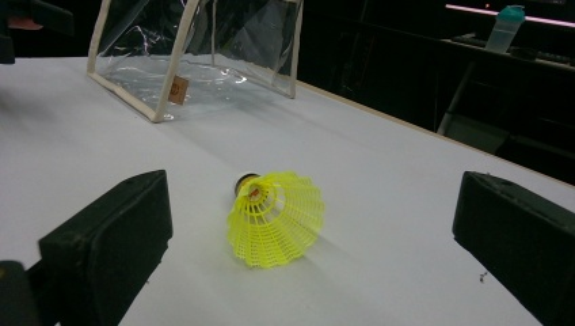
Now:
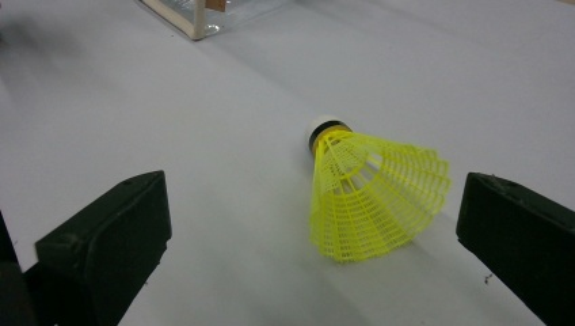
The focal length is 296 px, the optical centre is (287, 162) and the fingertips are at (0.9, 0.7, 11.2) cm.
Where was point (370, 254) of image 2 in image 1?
[274, 264]
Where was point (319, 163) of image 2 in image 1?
[239, 194]
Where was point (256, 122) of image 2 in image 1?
[196, 178]
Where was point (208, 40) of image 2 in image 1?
[165, 123]
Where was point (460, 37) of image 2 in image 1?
[351, 141]
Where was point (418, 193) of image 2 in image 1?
[307, 219]
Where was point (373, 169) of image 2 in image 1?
[280, 207]
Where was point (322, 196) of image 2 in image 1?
[241, 223]
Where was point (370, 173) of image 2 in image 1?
[278, 210]
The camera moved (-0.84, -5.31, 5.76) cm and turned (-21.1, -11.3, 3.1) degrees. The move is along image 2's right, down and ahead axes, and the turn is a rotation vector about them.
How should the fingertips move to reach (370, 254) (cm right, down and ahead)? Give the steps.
Match in image 1: (274, 264)
Lens distortion: small
With the camera's turn undone = (274, 264) rotated by (21.1, 11.3, -3.1) degrees = (335, 150)
Shift in y = 150 − 254 = -104 px
Pixels from centre = 150 − 162 = -12 px
Depth = (focal length × move down − pixels from centre × move ahead) / shift = (296 × (-5.31) − (-12) × 5.76) / (-104) = (-1571.76 − (-69.12)) / (-104) = -1502.64 / (-104) = 14.4 cm
Right of the camera = (x − centre x) × depth / focal length = (370 − 287) × 14.4 / 296 = 4.0 cm
Down from the camera = (y − centre y) × depth / focal length = (254 − 162) × 14.4 / 296 = 4.5 cm
From the fingertips = (right, down, depth) − fingertips = (4.0, 4.5, 14.4) − (0.9, 0.7, 11.2) = (3.1, 3.8, 3.2) cm
Would the fingertips close on that exact spot? no
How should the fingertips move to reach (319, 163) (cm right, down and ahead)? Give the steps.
Match in image 1: (239, 194)
Lens distortion: small
With the camera's turn undone = (239, 194) rotated by (21.1, 11.3, -3.1) degrees = (297, 84)
Shift in y = 84 − 163 = -79 px
Pixels from centre = 84 − 162 = -78 px
Depth = (focal length × move down − pixels from centre × move ahead) / shift = (296 × (-5.31) − (-78) × 5.76) / (-79) = (-1571.76 − (-449.28)) / (-79) = -1122.48 / (-79) = 14.2 cm
Right of the camera = (x − centre x) × depth / focal length = (319 − 287) × 14.2 / 296 = 1.5 cm
Down from the camera = (y − centre y) × depth / focal length = (163 − 162) × 14.2 / 296 = 0.0 cm
From the fingertips = (right, down, depth) − fingertips = (1.5, 0.0, 14.2) − (0.9, 0.7, 11.2) = (0.6, -0.7, 3.0) cm
Would the fingertips close on that exact spot? no
